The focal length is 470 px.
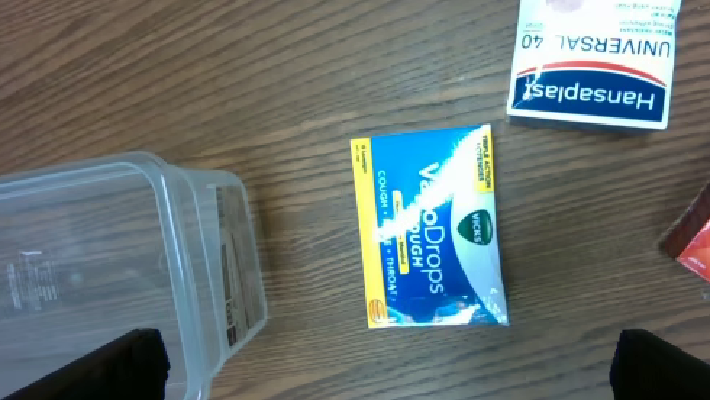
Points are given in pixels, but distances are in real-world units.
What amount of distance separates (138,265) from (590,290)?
12.08 inches

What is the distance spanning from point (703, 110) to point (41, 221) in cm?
45.5

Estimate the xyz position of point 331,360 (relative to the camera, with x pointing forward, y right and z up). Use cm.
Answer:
(31.9, -1.5, -10.7)

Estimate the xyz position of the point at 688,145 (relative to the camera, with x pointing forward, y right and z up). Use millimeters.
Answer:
(253, 190, 31)

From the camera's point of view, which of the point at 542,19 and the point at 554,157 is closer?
the point at 542,19

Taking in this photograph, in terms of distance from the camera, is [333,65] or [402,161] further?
[333,65]

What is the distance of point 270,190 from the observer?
32.1 centimetres

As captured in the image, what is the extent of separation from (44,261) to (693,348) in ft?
1.469

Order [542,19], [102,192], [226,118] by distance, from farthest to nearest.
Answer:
[102,192], [226,118], [542,19]

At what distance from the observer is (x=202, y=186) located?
0.256 metres

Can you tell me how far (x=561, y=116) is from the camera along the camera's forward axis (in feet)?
0.779

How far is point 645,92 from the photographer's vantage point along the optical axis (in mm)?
223

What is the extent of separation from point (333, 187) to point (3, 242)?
0.893ft

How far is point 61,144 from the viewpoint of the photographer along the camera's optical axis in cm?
36.2

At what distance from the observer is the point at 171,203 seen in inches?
8.90

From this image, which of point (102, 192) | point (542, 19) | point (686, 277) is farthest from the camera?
point (102, 192)

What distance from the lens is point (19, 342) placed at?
1.261 ft

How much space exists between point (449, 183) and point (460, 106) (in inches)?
2.24

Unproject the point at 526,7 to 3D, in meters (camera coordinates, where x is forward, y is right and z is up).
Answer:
(0.237, 0.090, 0.101)

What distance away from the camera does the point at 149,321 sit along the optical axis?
35.2cm

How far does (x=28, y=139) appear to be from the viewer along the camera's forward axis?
0.370m

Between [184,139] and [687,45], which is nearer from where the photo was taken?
[687,45]

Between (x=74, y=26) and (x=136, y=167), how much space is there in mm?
198
